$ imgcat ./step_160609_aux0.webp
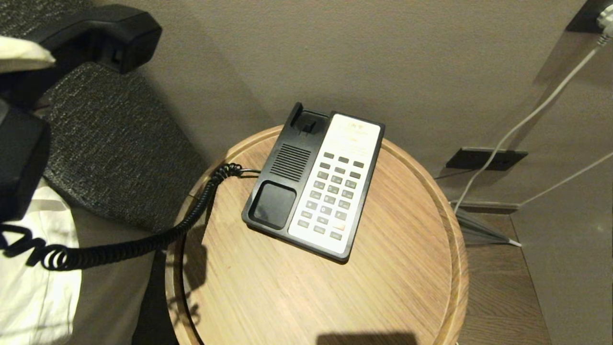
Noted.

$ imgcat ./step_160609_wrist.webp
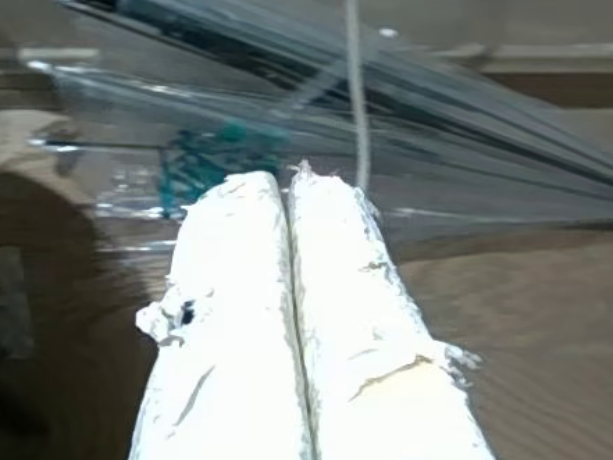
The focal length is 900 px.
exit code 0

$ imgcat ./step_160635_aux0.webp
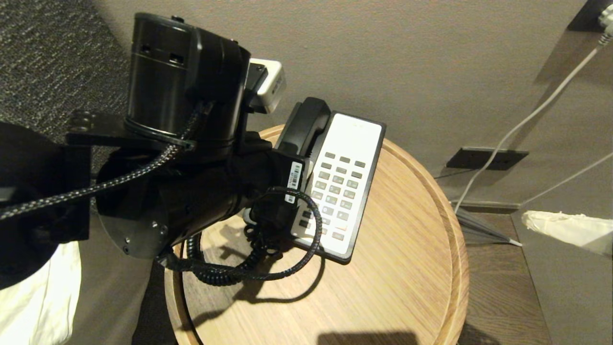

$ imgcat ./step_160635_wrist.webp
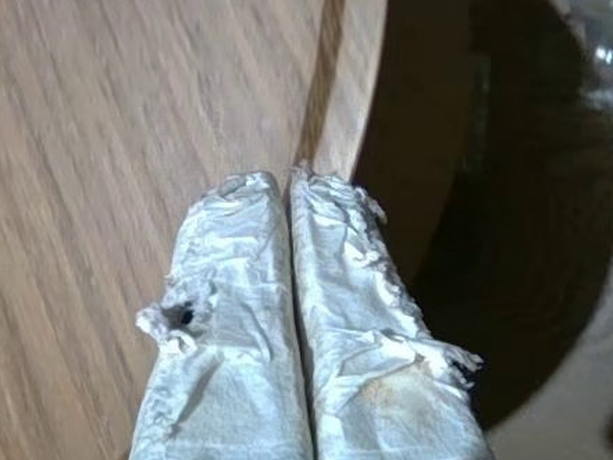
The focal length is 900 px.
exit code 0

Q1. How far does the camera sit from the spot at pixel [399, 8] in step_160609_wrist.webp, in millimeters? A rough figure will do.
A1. 750

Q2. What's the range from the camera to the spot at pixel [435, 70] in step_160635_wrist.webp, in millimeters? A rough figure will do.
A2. 251

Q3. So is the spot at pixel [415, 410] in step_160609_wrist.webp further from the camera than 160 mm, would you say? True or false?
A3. False

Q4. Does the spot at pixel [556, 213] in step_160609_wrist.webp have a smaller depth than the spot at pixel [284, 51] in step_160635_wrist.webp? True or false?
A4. False

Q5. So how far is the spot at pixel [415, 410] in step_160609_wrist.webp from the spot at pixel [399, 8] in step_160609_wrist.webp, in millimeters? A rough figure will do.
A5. 701

